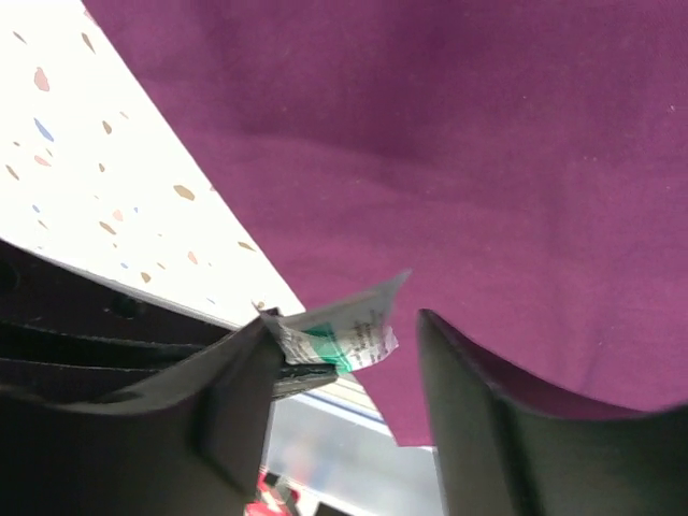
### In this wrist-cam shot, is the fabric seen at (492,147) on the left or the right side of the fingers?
right

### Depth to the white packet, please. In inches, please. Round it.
5 inches

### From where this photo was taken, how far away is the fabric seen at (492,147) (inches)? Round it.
7 inches

